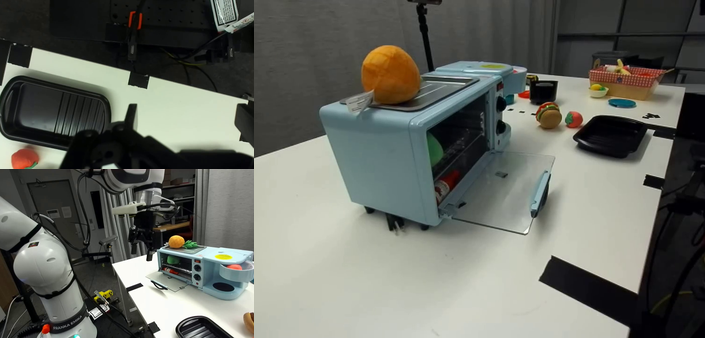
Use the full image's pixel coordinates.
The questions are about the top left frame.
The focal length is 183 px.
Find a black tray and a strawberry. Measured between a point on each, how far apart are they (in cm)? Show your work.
Black tray: at (52, 111), depth: about 46.8 cm
Strawberry: at (24, 160), depth: about 44.4 cm
Offset in the image plane: about 12.8 cm
Depth offset = 46.8 - 44.4 = 2.4 cm
Total distance = sqrt(offset in the image plane^2 + depth offset^2) = sqrt(12.8^2 + 2.4^2) = 13.0 cm
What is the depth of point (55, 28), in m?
0.441
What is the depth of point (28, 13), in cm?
116.6
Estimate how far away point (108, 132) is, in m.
0.119
